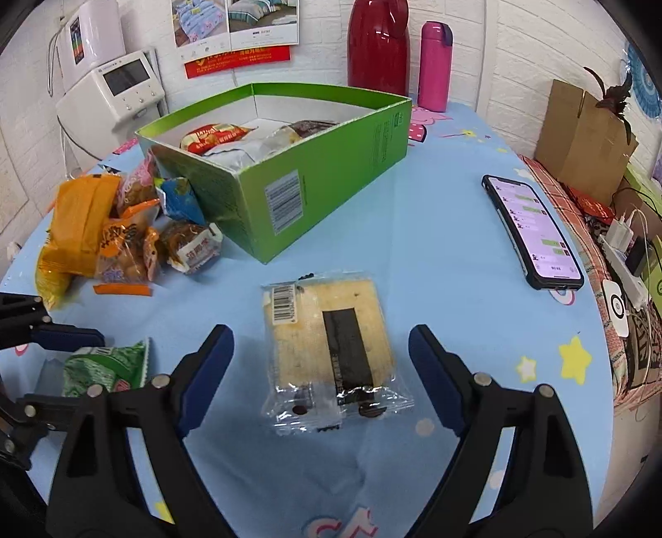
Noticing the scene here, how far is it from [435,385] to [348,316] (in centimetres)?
5.7

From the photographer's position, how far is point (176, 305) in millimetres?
148

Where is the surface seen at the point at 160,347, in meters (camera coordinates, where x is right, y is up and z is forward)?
(-0.098, -0.054, 0.128)

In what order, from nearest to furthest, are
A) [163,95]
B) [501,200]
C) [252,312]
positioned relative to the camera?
1. [252,312]
2. [501,200]
3. [163,95]

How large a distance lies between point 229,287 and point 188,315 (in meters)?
0.033

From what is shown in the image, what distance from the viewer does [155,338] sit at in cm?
13.2

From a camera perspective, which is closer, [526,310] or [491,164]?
[526,310]

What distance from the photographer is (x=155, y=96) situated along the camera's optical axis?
0.567m

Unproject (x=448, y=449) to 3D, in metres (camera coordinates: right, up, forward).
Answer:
(0.061, -0.090, 0.084)

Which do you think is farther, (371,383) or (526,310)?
(526,310)

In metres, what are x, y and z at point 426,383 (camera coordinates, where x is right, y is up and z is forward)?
(0.043, -0.049, 0.086)

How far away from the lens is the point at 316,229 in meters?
0.186

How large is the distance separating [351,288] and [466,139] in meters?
0.330

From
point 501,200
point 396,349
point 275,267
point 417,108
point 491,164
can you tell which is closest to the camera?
point 396,349

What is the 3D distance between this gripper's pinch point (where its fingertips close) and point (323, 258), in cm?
5.4

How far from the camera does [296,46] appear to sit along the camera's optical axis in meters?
0.471

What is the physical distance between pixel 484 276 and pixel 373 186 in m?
0.124

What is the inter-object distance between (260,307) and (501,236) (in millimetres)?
194

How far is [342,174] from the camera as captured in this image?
184mm

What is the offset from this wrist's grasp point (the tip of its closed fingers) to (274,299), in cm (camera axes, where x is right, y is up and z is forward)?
(-2.6, 1.6, 0.5)

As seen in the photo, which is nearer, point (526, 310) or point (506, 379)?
point (506, 379)

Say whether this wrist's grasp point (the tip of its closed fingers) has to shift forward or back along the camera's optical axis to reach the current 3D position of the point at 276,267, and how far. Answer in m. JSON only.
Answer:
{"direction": "forward", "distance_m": 0.035}

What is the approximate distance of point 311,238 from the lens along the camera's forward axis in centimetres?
18.1

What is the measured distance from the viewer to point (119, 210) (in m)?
0.181

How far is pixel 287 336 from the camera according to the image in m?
0.119

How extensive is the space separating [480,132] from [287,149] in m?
0.393

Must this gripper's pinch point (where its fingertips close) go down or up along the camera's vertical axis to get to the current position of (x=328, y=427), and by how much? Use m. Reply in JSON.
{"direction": "down", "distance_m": 0.039}
